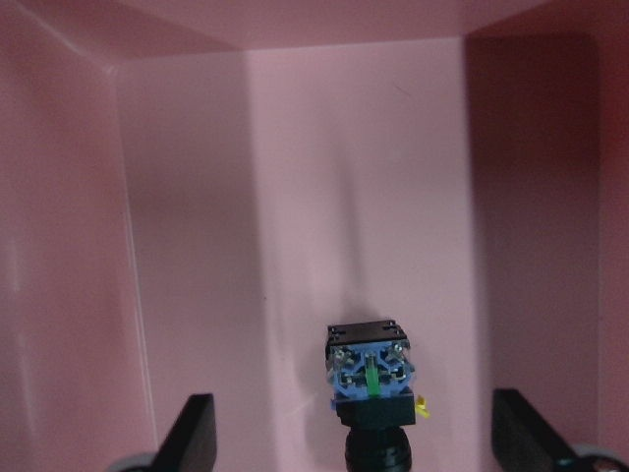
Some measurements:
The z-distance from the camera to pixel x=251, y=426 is 224 mm.
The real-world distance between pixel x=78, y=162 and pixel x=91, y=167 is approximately 9 mm.
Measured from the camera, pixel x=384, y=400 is 193 mm away.
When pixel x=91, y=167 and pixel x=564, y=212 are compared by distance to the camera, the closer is pixel x=91, y=167.
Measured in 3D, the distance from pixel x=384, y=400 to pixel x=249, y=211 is 103 mm.
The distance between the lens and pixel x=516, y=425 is 127 mm.
